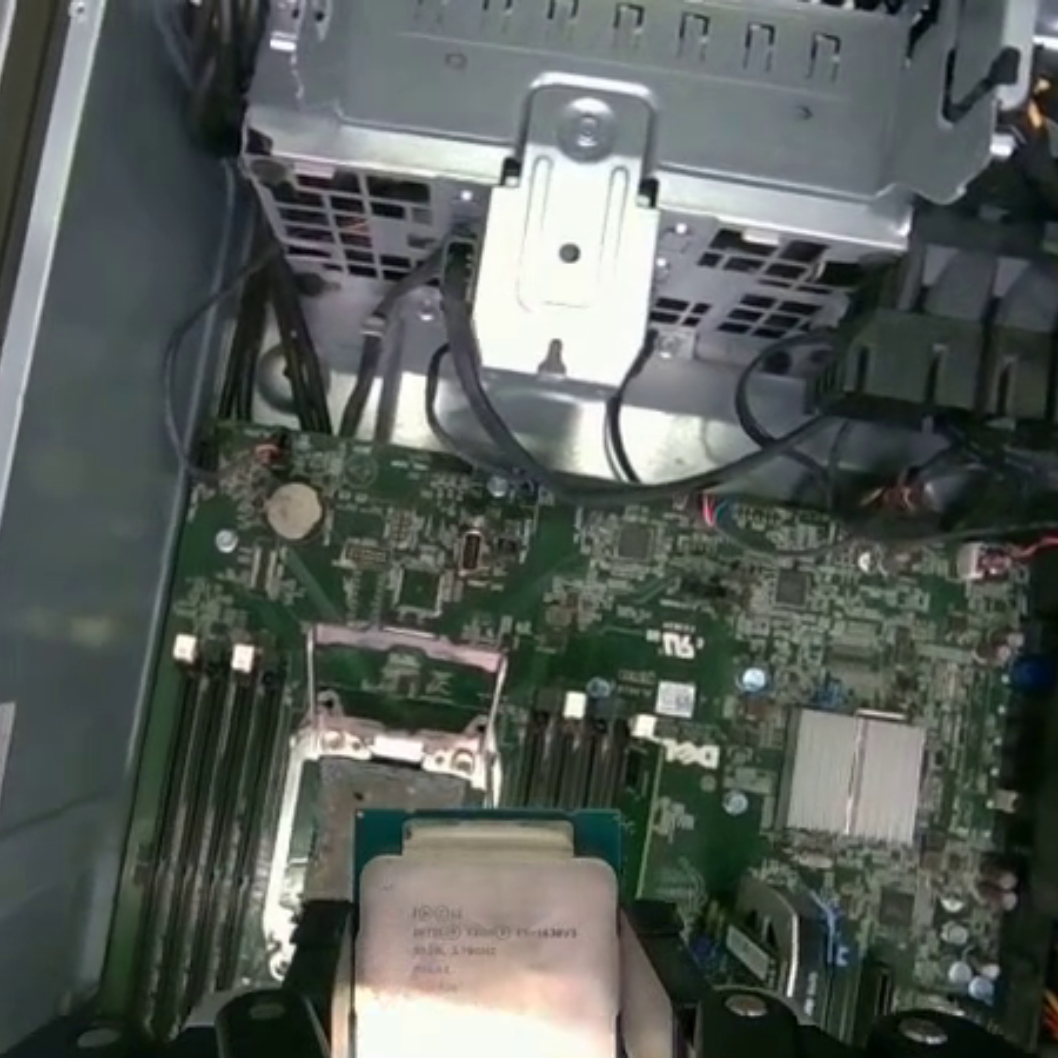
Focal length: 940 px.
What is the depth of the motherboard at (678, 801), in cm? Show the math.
Actual size ≈ 30.2 cm
Edge pixels: (150, 720), (993, 850)
Size in the image = sqrt((993 - 150)^2 + (850 - 720)^2) = 853 px
Distance = focal length * actual size / size in the image = 940 * 30.2 / 853 = 33.3 cm
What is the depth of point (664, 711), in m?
0.33
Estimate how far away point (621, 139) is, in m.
0.26
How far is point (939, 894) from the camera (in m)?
0.33
